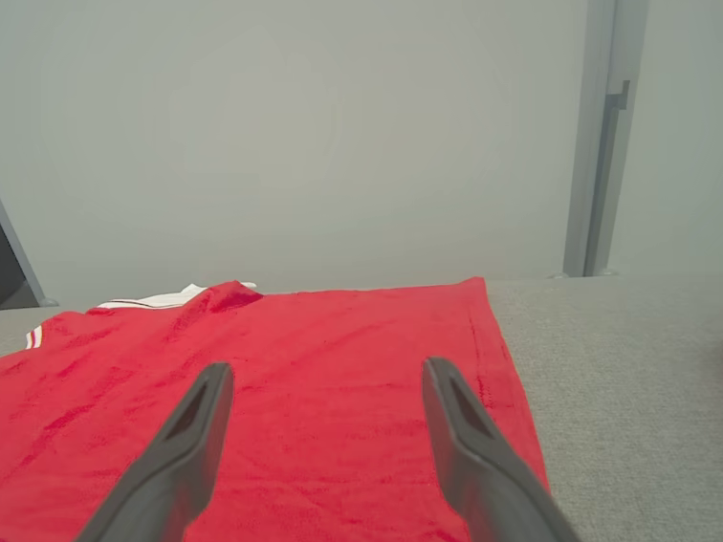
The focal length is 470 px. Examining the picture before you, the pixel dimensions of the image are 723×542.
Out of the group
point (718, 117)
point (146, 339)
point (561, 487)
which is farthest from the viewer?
point (718, 117)

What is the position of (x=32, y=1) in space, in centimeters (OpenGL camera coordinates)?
(-47.6, 39.2, -68.8)

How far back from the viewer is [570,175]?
2.264ft

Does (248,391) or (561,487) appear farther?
(248,391)

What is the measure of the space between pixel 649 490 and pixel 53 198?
2.983 feet

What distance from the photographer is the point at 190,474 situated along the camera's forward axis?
0.258ft

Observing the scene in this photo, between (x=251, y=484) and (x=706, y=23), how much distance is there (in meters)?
0.729

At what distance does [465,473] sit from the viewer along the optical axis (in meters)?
0.081

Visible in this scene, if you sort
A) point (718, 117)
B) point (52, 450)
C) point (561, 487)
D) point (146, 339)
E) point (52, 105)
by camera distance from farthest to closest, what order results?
point (52, 105), point (718, 117), point (146, 339), point (52, 450), point (561, 487)

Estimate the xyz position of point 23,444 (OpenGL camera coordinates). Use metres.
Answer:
(-0.216, -0.109, -0.272)

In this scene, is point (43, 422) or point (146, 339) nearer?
point (43, 422)

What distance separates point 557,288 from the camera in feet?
1.426

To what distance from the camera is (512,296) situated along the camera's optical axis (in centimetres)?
42.8

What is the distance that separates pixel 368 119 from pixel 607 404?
0.523m

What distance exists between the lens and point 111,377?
13.05 inches

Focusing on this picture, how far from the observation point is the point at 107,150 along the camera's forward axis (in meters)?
0.750

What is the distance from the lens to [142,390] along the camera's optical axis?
314mm

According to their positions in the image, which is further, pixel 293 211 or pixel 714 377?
pixel 293 211

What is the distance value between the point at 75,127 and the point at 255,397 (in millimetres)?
662

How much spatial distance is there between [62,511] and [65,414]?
0.286ft

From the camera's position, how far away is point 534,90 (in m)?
0.664

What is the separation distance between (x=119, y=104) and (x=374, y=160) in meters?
0.396

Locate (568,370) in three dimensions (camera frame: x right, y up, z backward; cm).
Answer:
(13.4, -6.5, -31.2)
